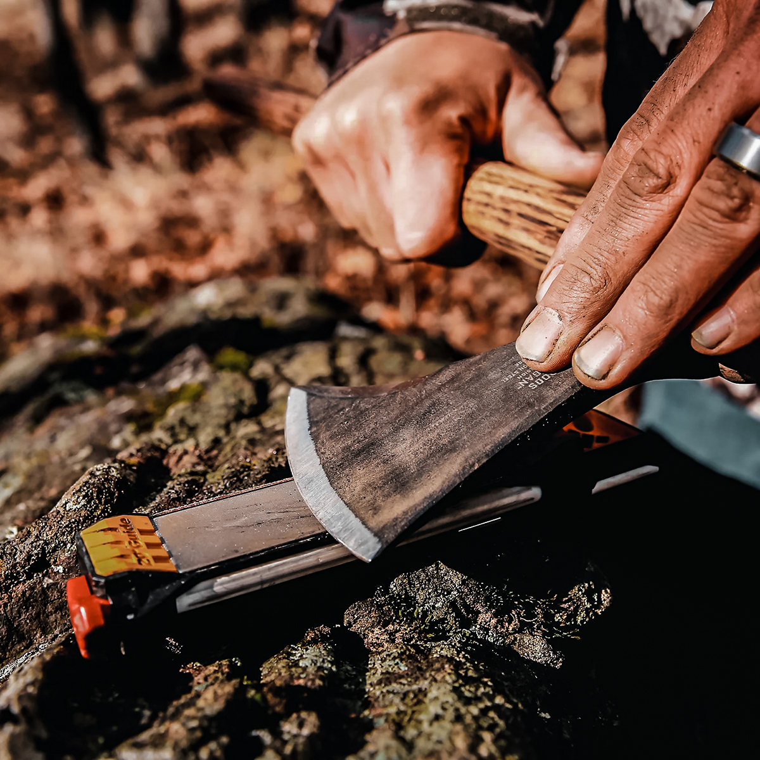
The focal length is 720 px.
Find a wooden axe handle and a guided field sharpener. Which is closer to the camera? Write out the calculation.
Wooden axe handle: pixel (486, 191), depth: about 26.6 cm
Guided field sharpener: pixel (290, 534), depth: about 20.0 cm
Compare the depths: 20.0 < 26.6
Closer to the camera: guided field sharpener
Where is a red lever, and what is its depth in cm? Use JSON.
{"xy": [85, 611], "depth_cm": 18.1}
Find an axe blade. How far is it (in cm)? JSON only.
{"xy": [417, 439], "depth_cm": 21.1}
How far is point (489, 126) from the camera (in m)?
0.291
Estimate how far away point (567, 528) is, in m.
0.234
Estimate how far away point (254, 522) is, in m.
0.205
